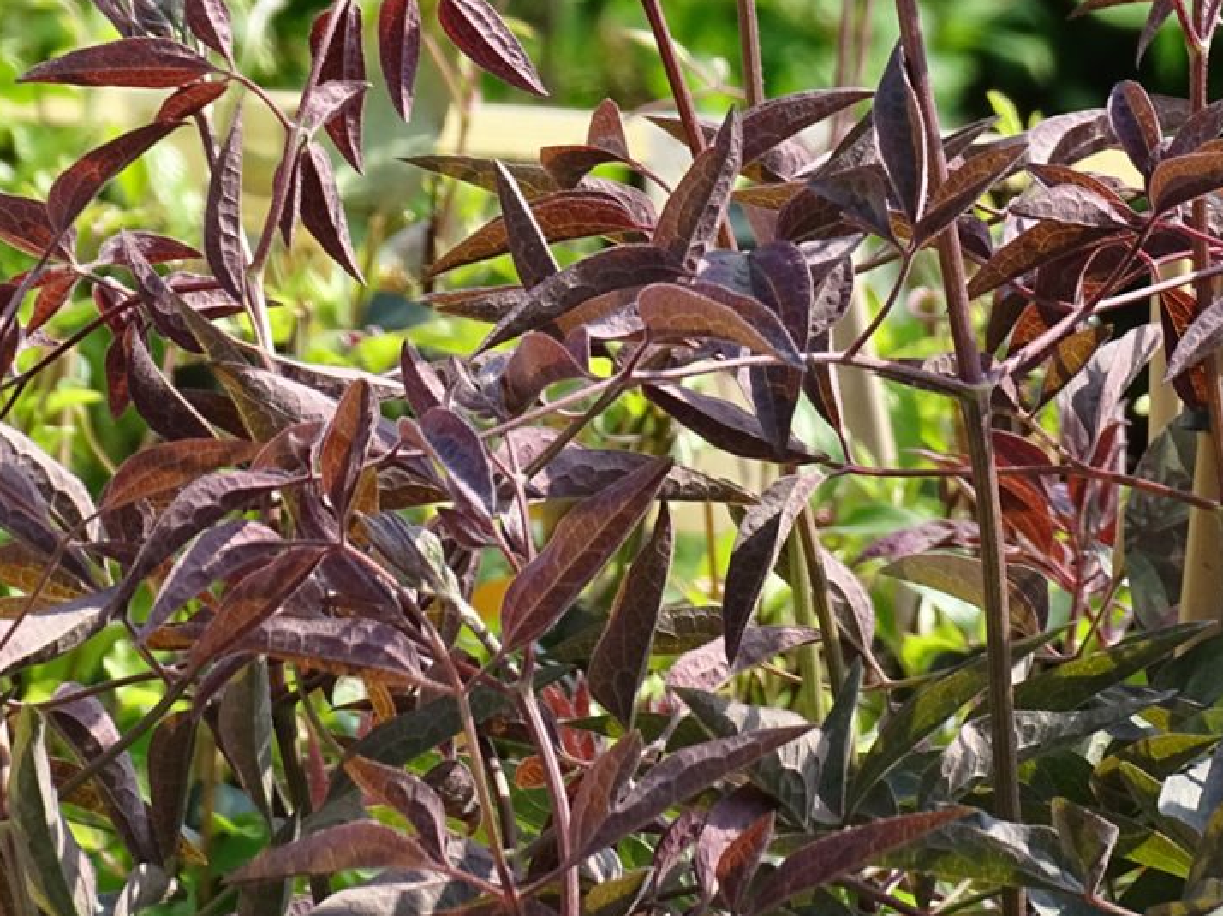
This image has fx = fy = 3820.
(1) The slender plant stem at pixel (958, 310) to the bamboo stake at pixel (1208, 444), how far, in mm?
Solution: 154
